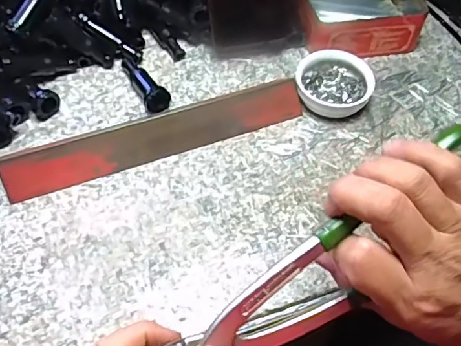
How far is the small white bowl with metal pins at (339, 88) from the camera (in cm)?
47.3
